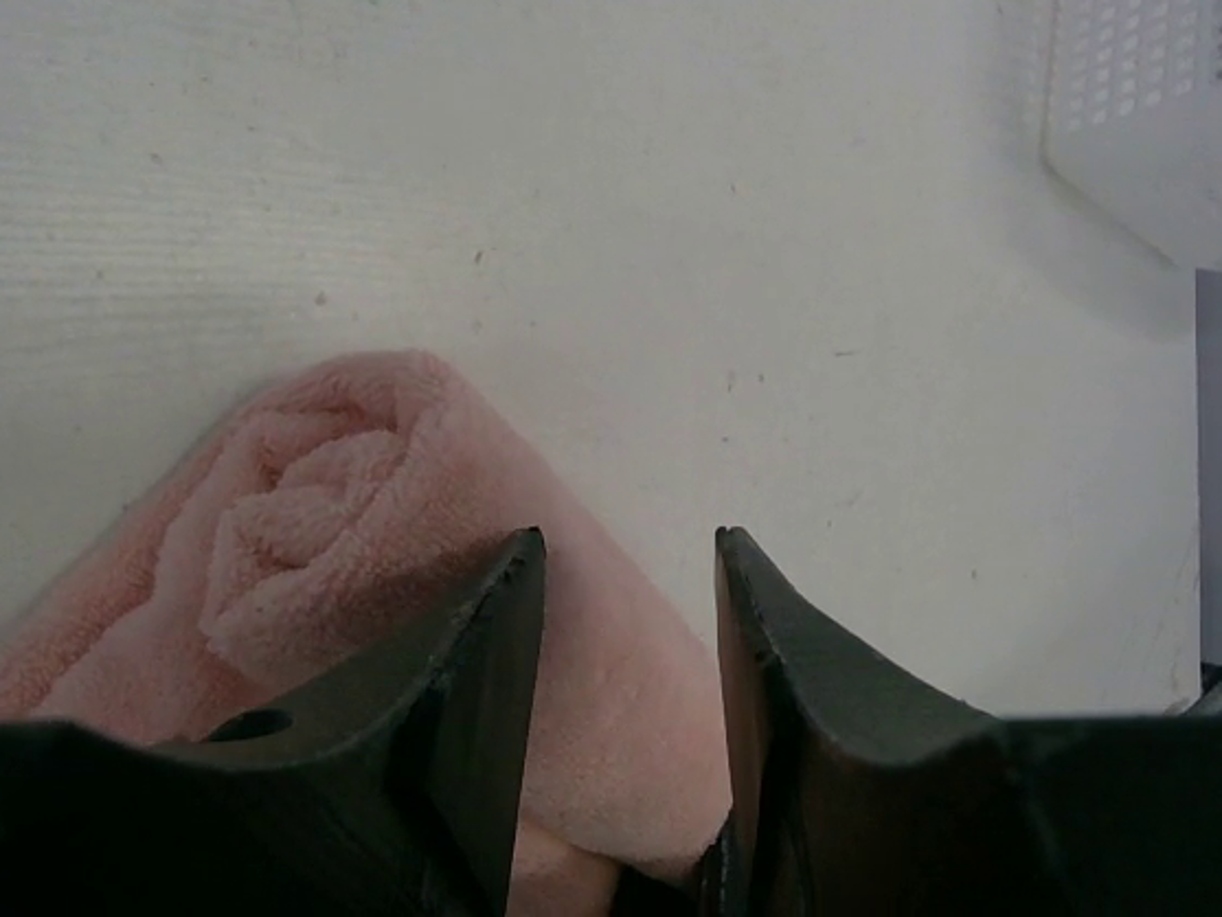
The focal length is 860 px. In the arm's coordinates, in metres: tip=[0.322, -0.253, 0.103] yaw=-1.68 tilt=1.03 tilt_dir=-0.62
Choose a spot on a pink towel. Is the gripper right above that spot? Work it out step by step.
Pink towel: pixel (306, 479)
Spot straight below the gripper: (411, 491)
Gap right in the image ≈ -0.035 m
Gap up in the image ≈ 0.007 m
Image right, in the arm's axes = (cos(yaw), sin(yaw)) = (cos(-1.68), sin(-1.68)) = (-0.109, -0.994)
Image up, in the arm's axes = (-sin(yaw), cos(yaw)) = (0.994, -0.109)
Move = gap right × image right + gap up × image up = -0.035 × (-0.109, -0.994) + 0.007 × (0.994, -0.109) = (0.011, 0.034) m
Goal = tip + move = (0.322, -0.253) + (0.011, 0.034) = (0.333, -0.219) m
Distance to move = √(0.011² + 0.034²) = 0.036 m
Lined up (within 0.02 m)? 0.036 ≥ 0.02, so no
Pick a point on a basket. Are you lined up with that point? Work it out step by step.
Basket: pixel (1207, 55)
Spot straight below the gripper: (411, 491)
Gap right in the image ≈ 0.315 m
Gap up in the image ≈ 0.172 m
Image right, in the arm's axes = (cos(yaw), sin(yaw)) = (cos(-1.68), sin(-1.68)) = (-0.109, -0.994)
Image up, in the arm's axes = (-sin(yaw), cos(yaw)) = (0.994, -0.109)
Move = gap right × image right + gap up × image up = 0.315 × (-0.109, -0.994) + 0.172 × (0.994, -0.109) = (0.137, -0.332) m
Goal = tip + move = (0.322, -0.253) + (0.137, -0.332) = (0.459, -0.585) m
Distance to move = √(0.137² + (-0.332)²) = 0.359 m
Lined up (within 0.02 m)? 0.359 ≥ 0.02, so no
